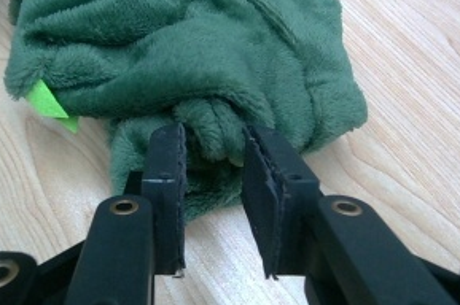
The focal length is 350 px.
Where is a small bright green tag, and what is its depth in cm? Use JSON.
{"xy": [48, 105], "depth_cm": 12.5}
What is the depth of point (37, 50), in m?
0.12
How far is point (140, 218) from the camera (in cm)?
6.5
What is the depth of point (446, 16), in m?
0.22
